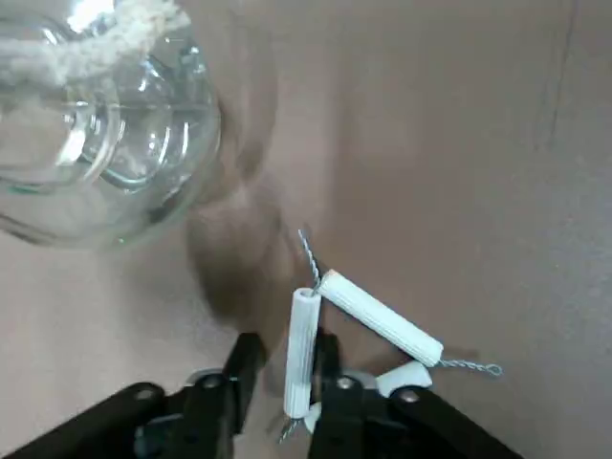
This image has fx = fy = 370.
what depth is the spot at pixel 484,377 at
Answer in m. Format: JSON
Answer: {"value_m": 0.157}
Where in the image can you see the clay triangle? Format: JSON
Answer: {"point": [363, 321]}
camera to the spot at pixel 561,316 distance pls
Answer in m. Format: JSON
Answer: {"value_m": 0.149}
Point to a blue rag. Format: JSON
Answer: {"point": null}
